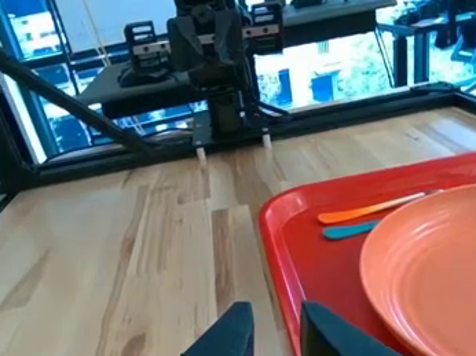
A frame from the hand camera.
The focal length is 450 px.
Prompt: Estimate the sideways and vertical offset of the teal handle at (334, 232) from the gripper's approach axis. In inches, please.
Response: right 3.3 inches, then down 3.4 inches

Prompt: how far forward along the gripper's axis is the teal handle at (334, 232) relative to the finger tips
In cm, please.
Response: 30.9 centimetres

